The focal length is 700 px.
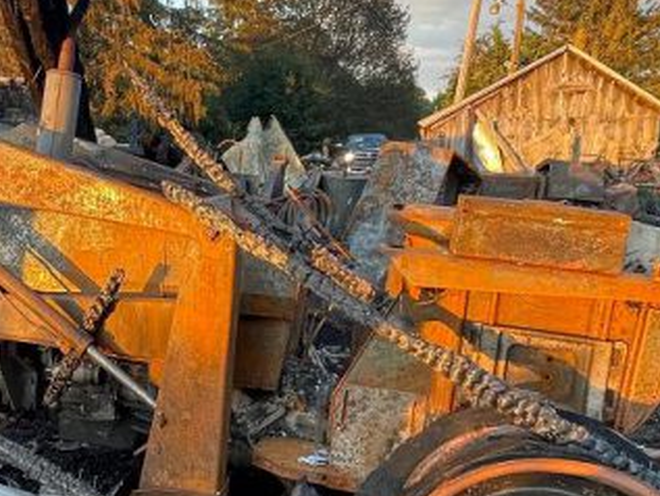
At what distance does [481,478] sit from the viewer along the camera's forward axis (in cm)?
218

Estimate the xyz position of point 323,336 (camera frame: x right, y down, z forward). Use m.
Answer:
(-0.09, 0.87, 6.88)

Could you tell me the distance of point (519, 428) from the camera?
7.44 feet

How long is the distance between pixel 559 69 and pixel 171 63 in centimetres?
1021

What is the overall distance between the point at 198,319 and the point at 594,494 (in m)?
1.45

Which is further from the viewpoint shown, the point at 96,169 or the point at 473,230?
the point at 96,169

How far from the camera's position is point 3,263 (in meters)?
2.80

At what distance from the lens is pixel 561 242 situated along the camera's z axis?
2.53m

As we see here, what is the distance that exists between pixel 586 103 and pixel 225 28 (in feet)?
36.6

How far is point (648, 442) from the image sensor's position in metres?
5.69

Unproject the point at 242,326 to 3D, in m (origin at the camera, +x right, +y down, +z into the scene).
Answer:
(-0.40, 0.35, 3.06)

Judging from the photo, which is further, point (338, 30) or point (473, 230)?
point (338, 30)

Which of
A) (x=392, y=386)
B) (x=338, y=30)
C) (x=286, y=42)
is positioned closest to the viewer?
(x=392, y=386)

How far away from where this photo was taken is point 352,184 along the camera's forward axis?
36.3 ft

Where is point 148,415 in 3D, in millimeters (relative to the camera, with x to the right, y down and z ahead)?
(-903, 832, 3327)

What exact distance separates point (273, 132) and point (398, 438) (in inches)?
554

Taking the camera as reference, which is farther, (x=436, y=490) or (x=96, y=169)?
(x=96, y=169)

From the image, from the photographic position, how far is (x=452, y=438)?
93.2 inches

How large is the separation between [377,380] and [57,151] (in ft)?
5.58

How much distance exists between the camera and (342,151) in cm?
2124

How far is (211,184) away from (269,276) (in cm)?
148

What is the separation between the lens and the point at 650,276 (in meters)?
2.56

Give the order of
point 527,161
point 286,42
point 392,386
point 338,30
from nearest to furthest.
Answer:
point 392,386
point 527,161
point 286,42
point 338,30
